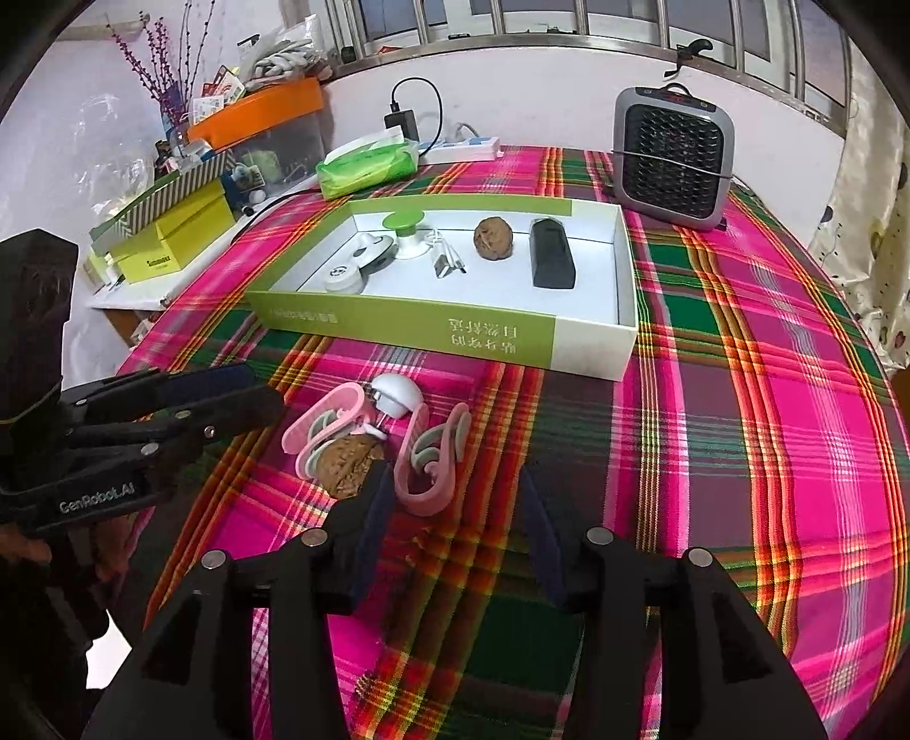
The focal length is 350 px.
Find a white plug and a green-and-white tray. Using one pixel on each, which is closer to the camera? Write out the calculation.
White plug: pixel (396, 393), depth ~ 15.1 cm
Green-and-white tray: pixel (398, 328), depth ~ 18.2 cm
Compare the depths: 15.1 < 18.2
Answer: white plug
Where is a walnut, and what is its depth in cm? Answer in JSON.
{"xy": [493, 239], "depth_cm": 22.6}
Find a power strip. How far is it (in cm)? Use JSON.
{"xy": [461, 148], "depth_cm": 43.3}
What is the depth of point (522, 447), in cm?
14.8
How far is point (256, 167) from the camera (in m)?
0.484
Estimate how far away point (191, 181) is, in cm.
35.1
